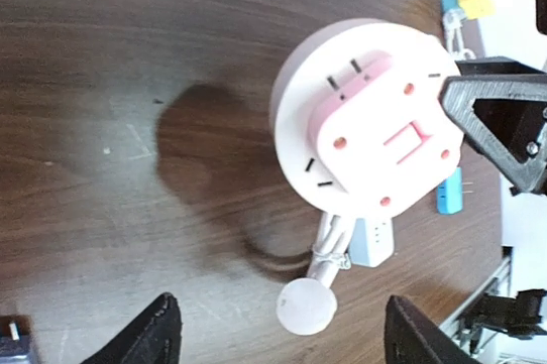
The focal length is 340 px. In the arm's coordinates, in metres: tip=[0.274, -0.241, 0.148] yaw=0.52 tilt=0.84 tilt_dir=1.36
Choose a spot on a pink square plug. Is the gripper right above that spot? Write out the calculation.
Pink square plug: pixel (384, 128)
Spot straight below the gripper: (153, 246)
Error right in the picture ≈ 0.051 m
Error up in the picture ≈ 0.063 m
Picture right, in the arm's axes = (cos(yaw), sin(yaw)) = (cos(0.52), sin(0.52)) = (0.868, 0.497)
Picture up, in the arm's axes = (-sin(yaw), cos(yaw)) = (-0.497, 0.868)
Move = error right × picture right + error up × picture up = 0.051 × (0.868, 0.497) + 0.063 × (-0.497, 0.868) = (0.013, 0.080) m
Goal = tip + move = (0.274, -0.241) + (0.013, 0.080) = (0.287, -0.161) m
Distance to move = √(0.013² + 0.080²) = 0.081 m
Lined up (within 0.02 m)? 0.081 ≥ 0.02, so no
